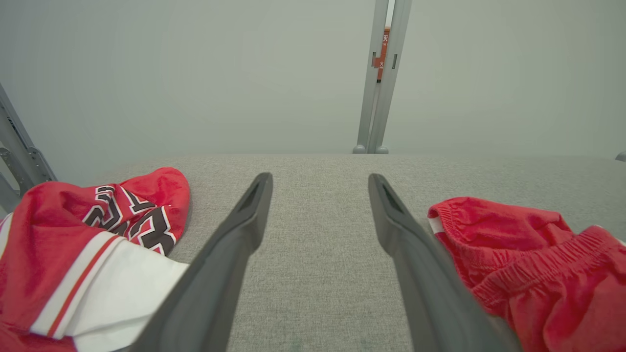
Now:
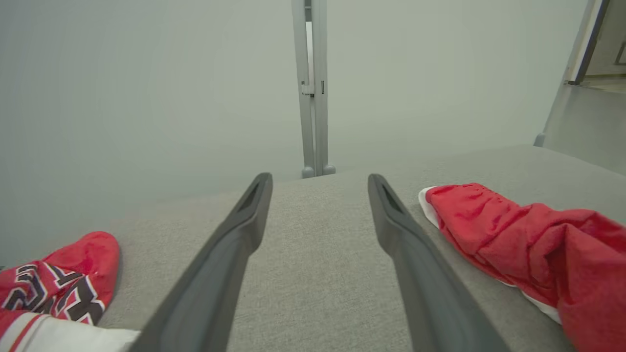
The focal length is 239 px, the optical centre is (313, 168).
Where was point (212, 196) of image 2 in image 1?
[276, 155]
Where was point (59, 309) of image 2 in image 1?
[132, 234]
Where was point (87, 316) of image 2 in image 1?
[159, 246]
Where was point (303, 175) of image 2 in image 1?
[354, 152]
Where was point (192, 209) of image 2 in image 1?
[256, 164]
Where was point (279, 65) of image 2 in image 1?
[353, 32]
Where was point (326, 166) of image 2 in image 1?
[380, 147]
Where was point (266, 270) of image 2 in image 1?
[339, 235]
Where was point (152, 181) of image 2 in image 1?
[208, 135]
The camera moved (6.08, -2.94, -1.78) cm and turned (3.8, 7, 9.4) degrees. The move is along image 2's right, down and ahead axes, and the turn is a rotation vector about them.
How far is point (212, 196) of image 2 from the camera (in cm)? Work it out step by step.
In image 1: (276, 155)
Lens distortion: small
Corrected for the turn = (276, 155) rotated by (-3.8, -7, -9.4) degrees = (245, 179)
Parallax in x = 245 - 212 = 33 px
Pixels from centre = 245 - 313 = -68 px
Depth = (focal length × move right - pixels from centre × move ahead) / parallax = (239 × 6.08 - (-68) × (-1.78)) / 33 = (1453.12 - 121.04) / 33 = 1332.08 / 33 = 40.4 cm
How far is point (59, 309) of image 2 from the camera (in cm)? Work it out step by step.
In image 1: (132, 234)
Lens distortion: too large to triangulate
Estimated depth ≈ 21.3 cm
